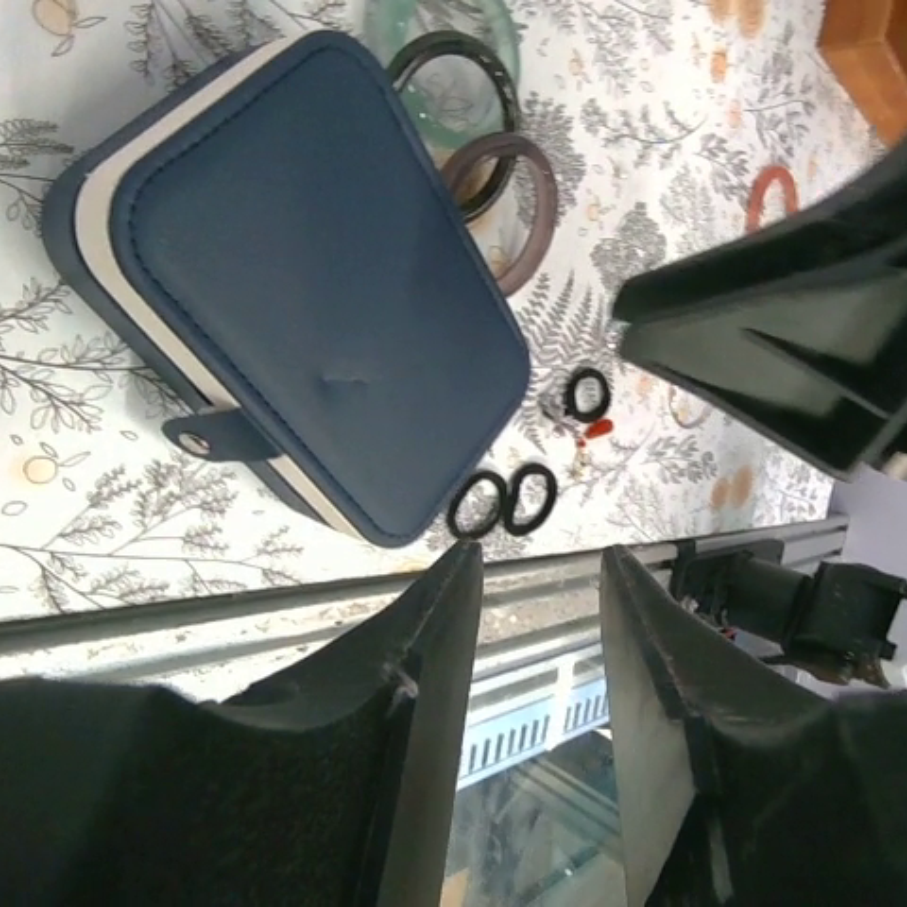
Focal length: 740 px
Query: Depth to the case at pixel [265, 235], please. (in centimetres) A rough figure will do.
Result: 21
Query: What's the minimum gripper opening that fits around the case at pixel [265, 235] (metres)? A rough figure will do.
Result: 0.11
